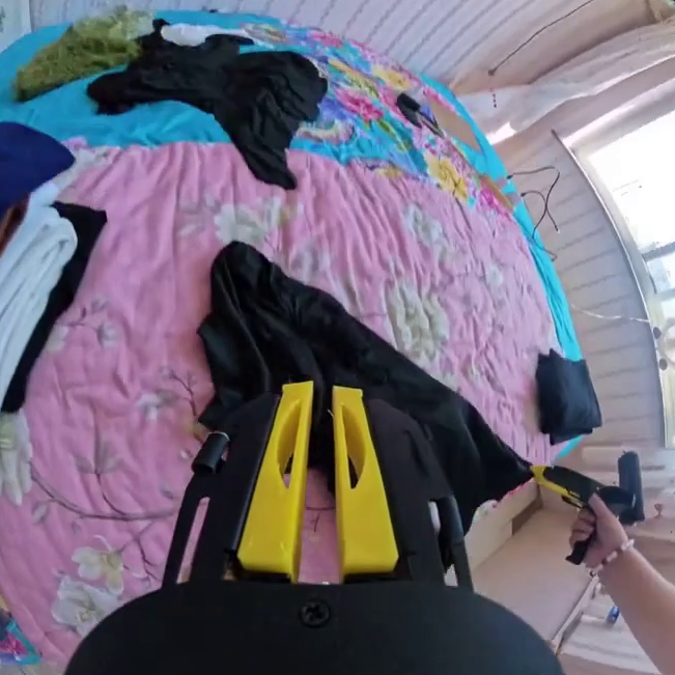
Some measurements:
Measured from the camera, is point (71, 319) farther than point (513, 372)? Return JSON. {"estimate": false}
Q: distance between point (71, 319) and point (366, 508) in millimetres? Return JSON. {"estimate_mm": 422}
Is point (513, 383) nearer than 500 millimetres to the camera or not? Return JSON. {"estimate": false}
distance camera point (221, 212)
Use millimetres. Return JSON. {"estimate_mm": 437}
Distance between point (513, 372) and point (221, 212) please
Use millimetres. Return JSON. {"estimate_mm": 758}
Quick check: how far is point (500, 231) from point (513, 383) in millimetres? Return JSON. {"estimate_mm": 577}
